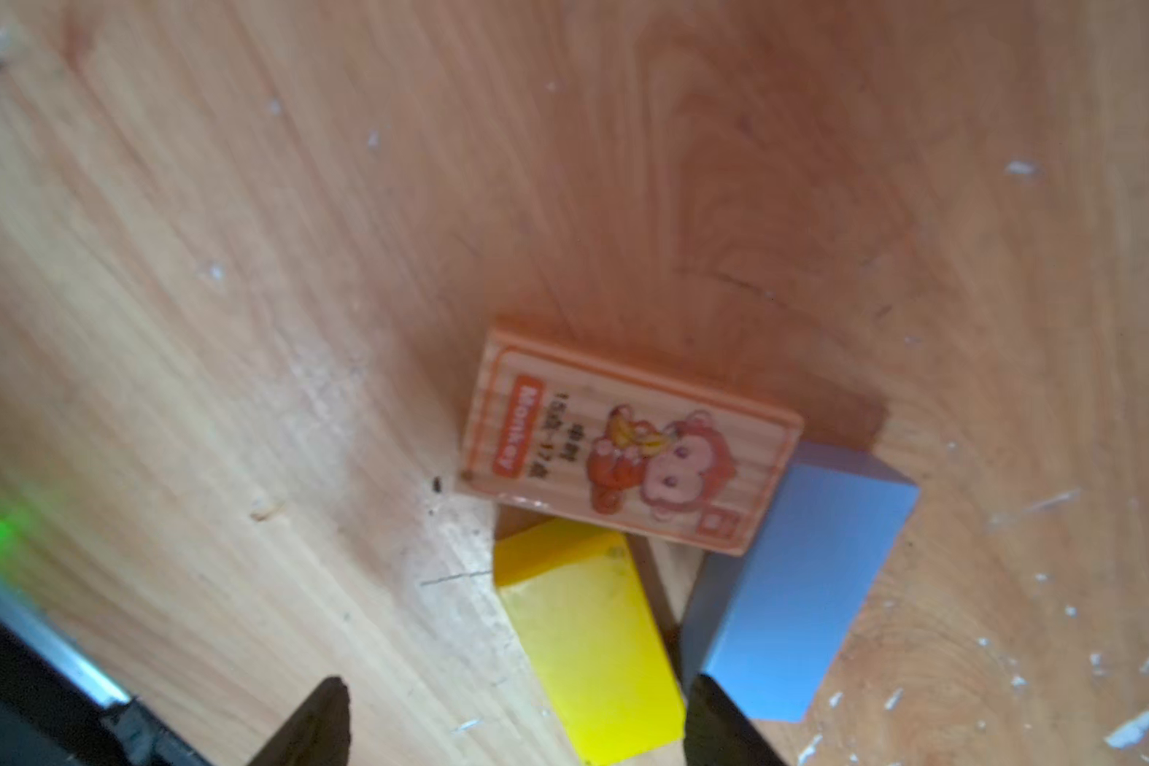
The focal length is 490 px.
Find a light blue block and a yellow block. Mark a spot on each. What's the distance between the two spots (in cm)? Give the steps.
Light blue block: pixel (778, 600), depth ≈ 10.4 cm
Yellow block: pixel (563, 570), depth ≈ 9.9 cm
Offset in the image plane ≈ 4.7 cm
Depth offset = 10.4 - 9.9 = 0.5 cm
Distance = sqrt(offset in the image plane^2 + depth offset^2) = sqrt(4.7^2 + 0.5^2) = 4.7 cm
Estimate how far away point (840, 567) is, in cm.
10.2
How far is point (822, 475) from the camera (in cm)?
9.5
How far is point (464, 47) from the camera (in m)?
0.08
